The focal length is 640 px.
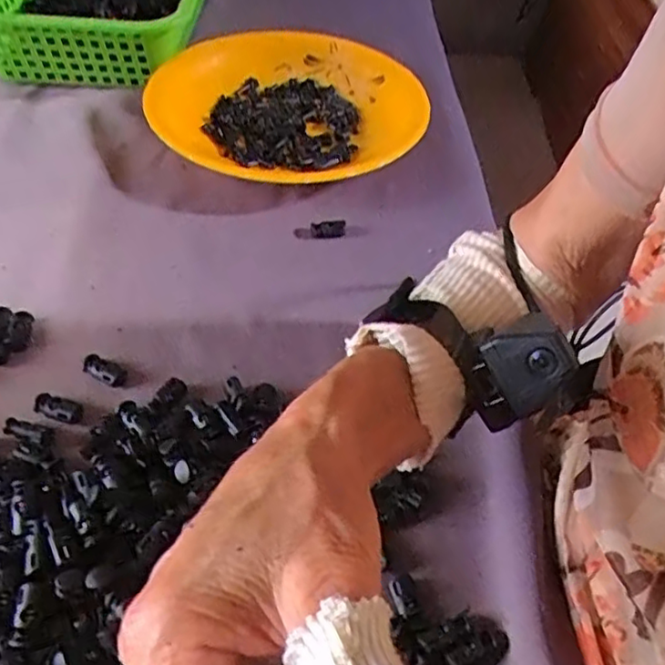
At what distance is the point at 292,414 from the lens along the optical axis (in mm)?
209

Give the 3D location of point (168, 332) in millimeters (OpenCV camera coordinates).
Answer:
(-110, 0, 431)

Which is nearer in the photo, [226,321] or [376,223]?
[226,321]

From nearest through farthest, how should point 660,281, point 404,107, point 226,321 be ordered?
point 660,281 < point 226,321 < point 404,107

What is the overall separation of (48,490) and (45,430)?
1.67 inches

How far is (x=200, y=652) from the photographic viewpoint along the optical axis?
14.6cm

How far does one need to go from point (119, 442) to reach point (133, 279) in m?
0.141

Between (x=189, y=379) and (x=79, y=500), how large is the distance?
0.101m

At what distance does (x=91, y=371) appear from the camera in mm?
398

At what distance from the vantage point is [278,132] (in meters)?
0.582

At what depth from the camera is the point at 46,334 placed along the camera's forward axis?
0.422 metres

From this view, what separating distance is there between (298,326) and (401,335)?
203mm

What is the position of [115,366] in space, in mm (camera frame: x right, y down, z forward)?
(-137, 21, 401)

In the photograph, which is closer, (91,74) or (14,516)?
(14,516)

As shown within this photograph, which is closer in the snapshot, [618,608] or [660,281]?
[660,281]

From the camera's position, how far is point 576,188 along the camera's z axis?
0.972 ft

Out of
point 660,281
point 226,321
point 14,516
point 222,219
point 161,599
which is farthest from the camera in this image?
point 222,219

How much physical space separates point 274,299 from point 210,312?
46 millimetres

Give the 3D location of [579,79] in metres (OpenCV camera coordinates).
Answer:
(0.456, -0.466, 1.177)

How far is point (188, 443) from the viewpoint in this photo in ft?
1.174

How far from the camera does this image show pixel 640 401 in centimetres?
27.9

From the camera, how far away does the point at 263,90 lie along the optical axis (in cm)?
63.8
